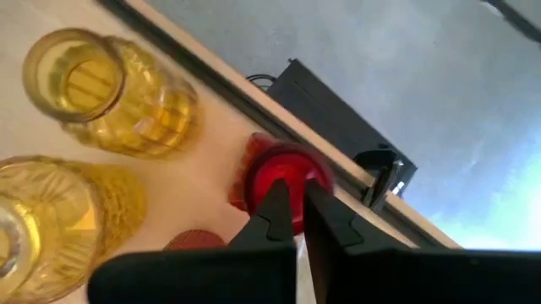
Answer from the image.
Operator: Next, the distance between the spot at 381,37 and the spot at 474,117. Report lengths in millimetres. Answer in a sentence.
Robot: The spot at 381,37 and the spot at 474,117 sit about 581 millimetres from each other.
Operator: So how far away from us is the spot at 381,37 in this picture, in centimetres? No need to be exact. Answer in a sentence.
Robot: Looking through the camera, the spot at 381,37 is about 125 centimetres away.
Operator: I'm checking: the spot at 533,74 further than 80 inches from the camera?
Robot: nope
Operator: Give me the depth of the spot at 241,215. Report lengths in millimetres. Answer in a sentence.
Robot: In camera coordinates, the spot at 241,215 has a depth of 211 millimetres.
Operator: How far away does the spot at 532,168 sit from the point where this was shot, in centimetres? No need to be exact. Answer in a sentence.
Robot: The camera sees the spot at 532,168 at a depth of 129 centimetres.
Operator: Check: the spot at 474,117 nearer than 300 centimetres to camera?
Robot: yep
